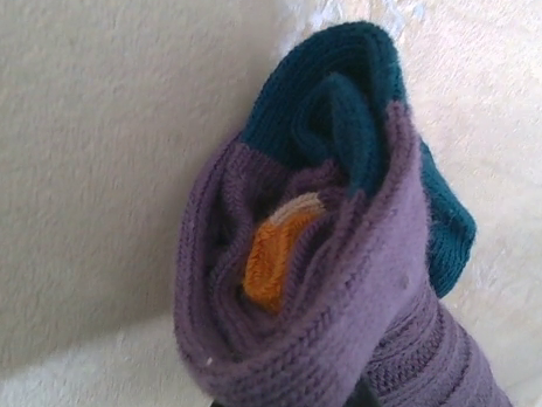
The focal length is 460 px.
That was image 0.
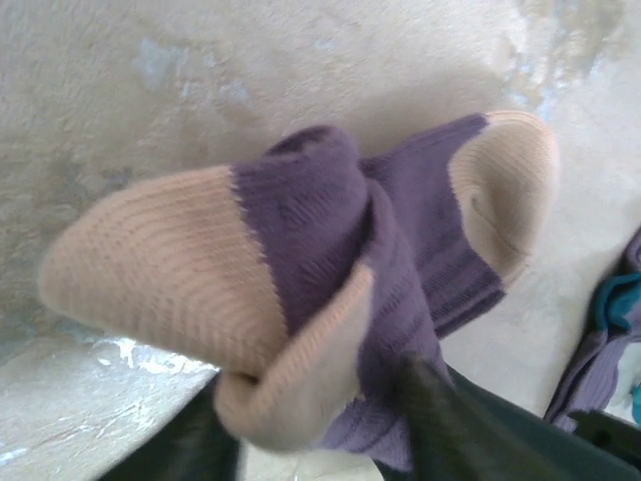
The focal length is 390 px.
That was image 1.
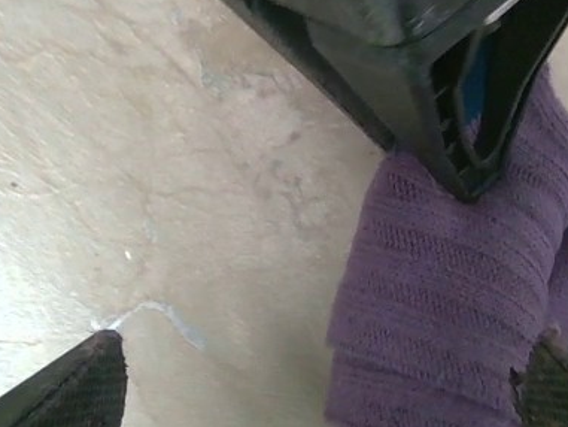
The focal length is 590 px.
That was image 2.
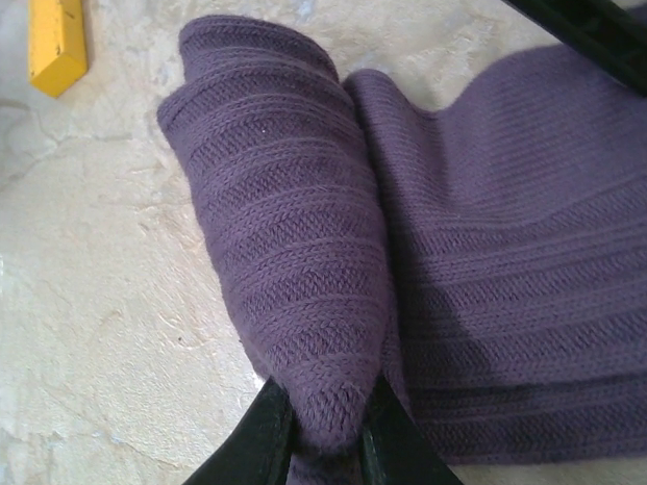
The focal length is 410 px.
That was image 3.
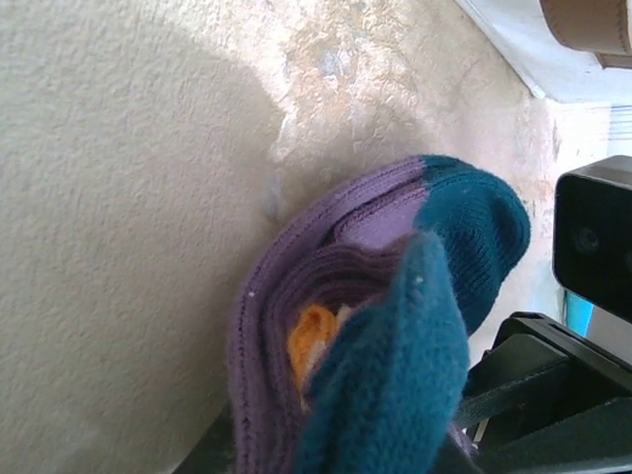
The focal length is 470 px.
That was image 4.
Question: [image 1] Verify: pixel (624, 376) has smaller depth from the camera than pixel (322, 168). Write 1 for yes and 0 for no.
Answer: 0

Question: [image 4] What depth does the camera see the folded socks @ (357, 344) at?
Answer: 7.2cm.

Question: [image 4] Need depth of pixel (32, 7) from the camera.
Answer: 6.4cm.

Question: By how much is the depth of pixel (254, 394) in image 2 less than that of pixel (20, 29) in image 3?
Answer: 13.7cm.

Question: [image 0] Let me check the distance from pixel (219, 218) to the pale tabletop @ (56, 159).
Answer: 3.3cm.

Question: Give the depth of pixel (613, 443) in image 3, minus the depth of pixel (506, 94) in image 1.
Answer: -7.1cm.

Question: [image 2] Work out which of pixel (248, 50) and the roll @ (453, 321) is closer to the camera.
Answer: The roll @ (453, 321).

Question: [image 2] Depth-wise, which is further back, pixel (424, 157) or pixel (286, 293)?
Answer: Pixel (286, 293).

